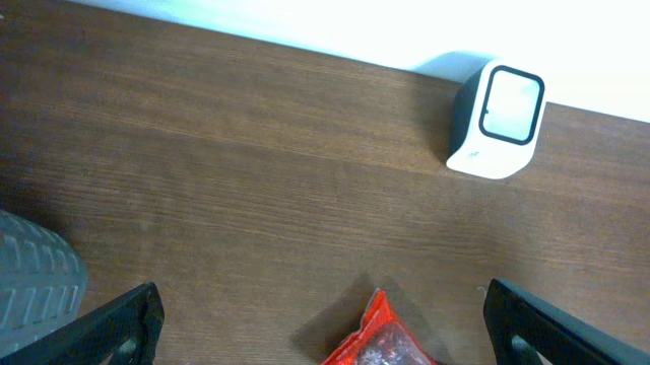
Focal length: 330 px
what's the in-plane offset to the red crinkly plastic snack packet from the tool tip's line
right by 5.6 cm and down by 21.8 cm
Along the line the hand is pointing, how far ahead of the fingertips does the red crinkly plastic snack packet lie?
about 15.3 cm
